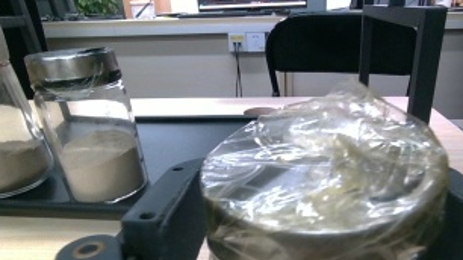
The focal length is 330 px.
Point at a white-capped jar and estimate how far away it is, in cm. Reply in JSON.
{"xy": [5, 153], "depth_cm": 24.1}
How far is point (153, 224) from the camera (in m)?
0.067
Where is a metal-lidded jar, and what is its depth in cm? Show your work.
Position in the image: (82, 102)
Edges: (69, 50), (108, 201)
Size in pixels = sqrt((108 - 69)^2 + (201 - 50)^2) = 156 px
Actual size ≈ 10.7 cm
Depth = focal length * actual size / size in pixels = 330 * 10.7 / 156 = 22.6 cm
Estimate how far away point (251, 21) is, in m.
1.564
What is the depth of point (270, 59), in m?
1.043
